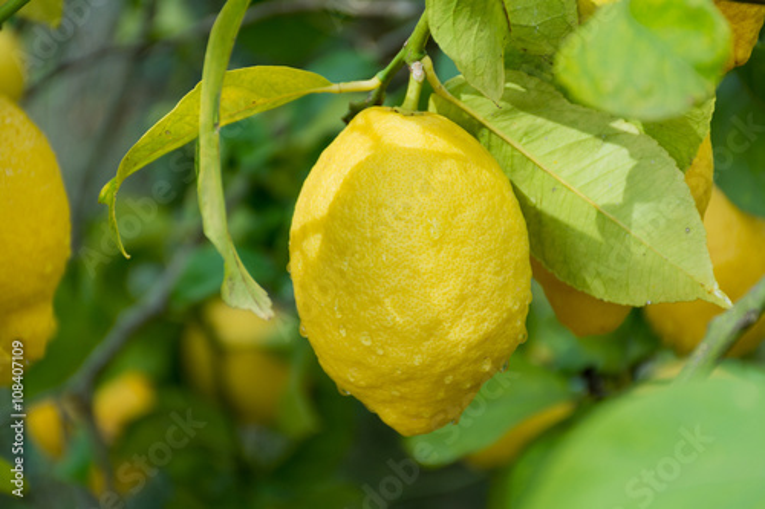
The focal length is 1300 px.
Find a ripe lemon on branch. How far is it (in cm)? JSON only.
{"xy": [409, 266], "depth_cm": 34.5}
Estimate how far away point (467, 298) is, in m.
0.349
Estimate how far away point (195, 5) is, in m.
0.893
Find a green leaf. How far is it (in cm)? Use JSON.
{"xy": [591, 194], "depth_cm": 36.1}
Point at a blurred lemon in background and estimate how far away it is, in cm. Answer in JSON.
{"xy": [236, 361], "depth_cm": 73.8}
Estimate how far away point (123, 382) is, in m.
0.782
